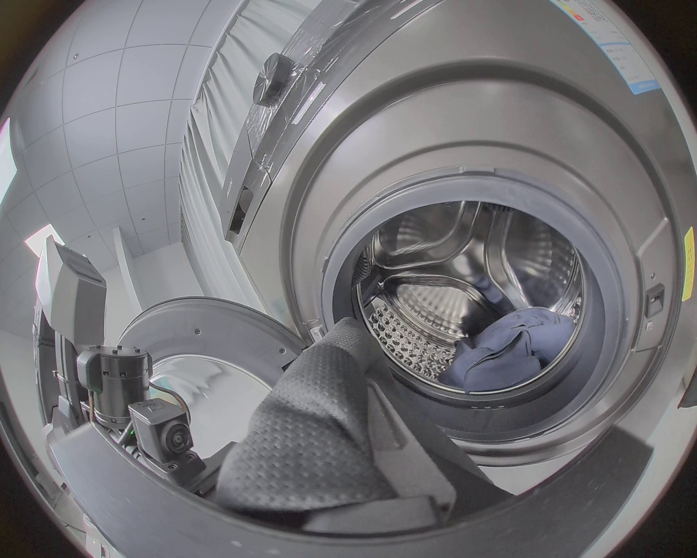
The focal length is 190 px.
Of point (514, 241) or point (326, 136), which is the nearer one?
point (326, 136)

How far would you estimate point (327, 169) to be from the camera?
16.1 centimetres

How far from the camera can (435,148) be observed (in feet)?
0.344

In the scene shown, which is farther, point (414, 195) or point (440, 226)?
point (440, 226)

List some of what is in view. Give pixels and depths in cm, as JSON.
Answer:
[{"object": "drum", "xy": [508, 352], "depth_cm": 24.7}]

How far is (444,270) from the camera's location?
0.403m

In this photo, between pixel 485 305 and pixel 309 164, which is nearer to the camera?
pixel 309 164

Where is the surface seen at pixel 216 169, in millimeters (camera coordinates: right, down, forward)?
(-1053, -866, 1172)

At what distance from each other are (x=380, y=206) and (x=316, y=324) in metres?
0.200

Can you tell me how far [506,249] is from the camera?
30.6 centimetres

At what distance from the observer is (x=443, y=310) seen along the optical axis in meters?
0.471

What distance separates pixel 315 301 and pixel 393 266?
11.68 inches

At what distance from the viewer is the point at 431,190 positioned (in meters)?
0.113

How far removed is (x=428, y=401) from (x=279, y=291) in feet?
0.979

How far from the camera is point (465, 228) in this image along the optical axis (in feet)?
1.110

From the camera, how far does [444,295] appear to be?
1.454 feet

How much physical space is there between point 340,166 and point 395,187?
59 mm

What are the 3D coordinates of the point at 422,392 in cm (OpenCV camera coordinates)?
(12.3, 18.9, 27.2)
